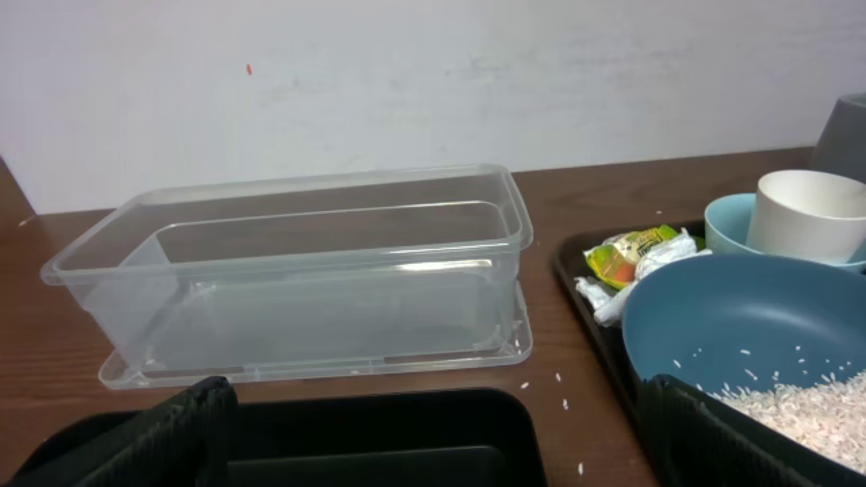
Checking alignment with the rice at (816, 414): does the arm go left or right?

Right.

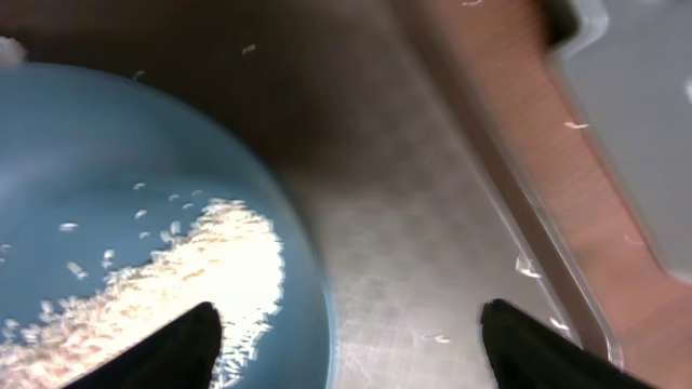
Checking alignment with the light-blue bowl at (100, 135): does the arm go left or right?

Left.

